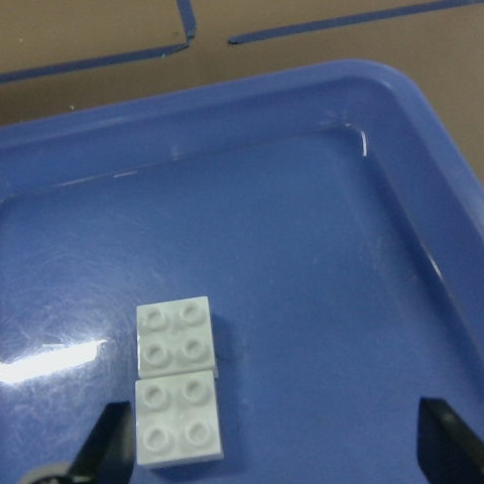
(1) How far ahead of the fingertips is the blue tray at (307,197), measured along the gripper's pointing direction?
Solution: 104 mm forward.
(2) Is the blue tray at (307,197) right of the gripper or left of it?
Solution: Looks like right.
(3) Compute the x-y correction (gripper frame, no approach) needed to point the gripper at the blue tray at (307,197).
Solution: Move 26 mm right and 74 mm up.
